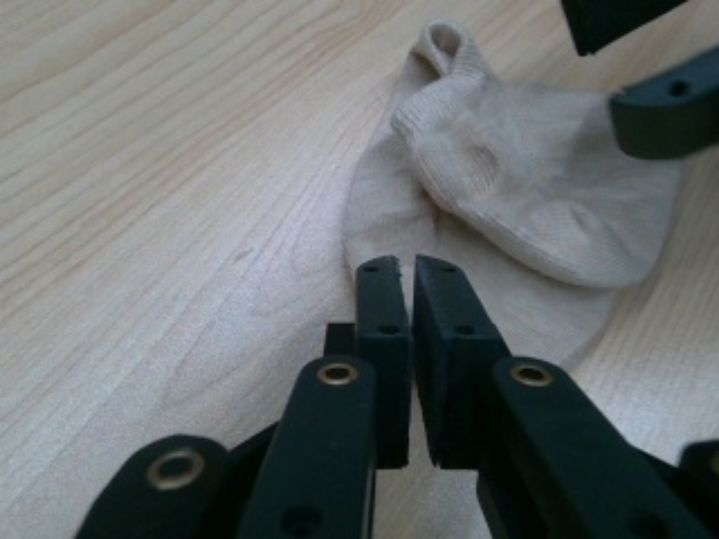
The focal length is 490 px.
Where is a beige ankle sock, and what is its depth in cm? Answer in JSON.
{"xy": [497, 187], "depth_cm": 12.7}
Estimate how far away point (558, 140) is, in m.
0.151
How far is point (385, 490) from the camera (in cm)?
11.1
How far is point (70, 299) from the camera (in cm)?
12.8
